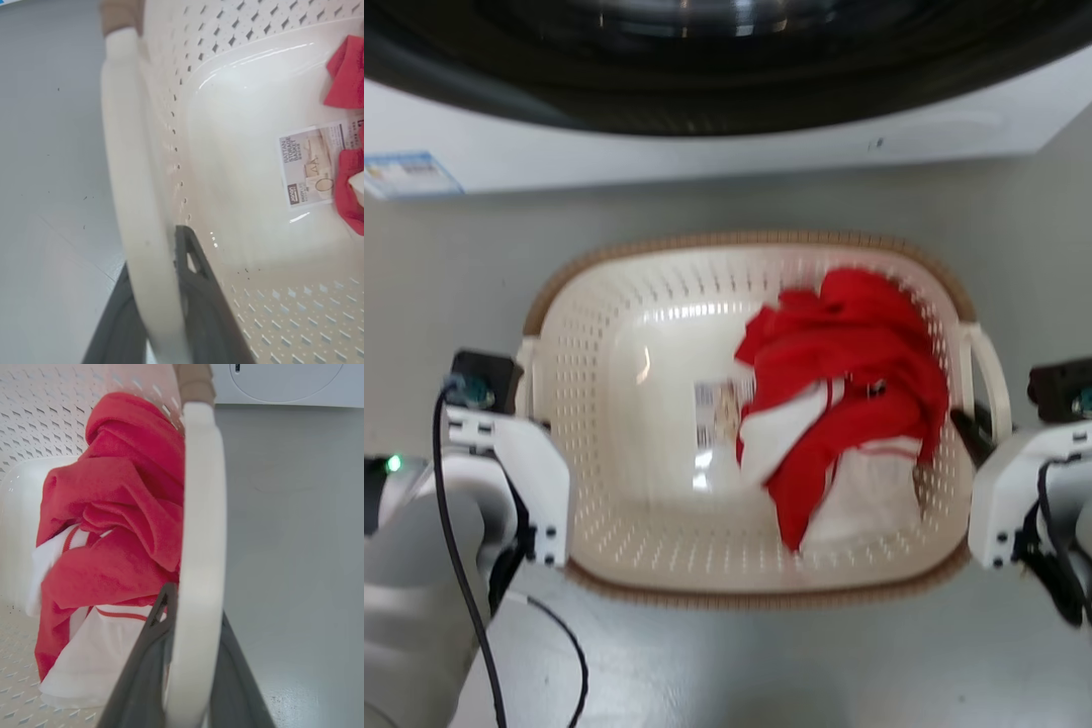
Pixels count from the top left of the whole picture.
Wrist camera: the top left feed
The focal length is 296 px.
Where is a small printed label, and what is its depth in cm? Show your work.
Location: (314, 165)
Edges: (318, 127), (331, 200)
Apparent span = √((331 − 318)² + (200 − 127)²) = 74 px
Real span ≈ 5.5 cm
Distance = focal length × real span / apparent span = 296 × 5.5 / 74 = 22.0 cm
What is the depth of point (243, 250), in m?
0.215
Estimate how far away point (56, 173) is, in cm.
23.8
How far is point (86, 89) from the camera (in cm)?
23.6
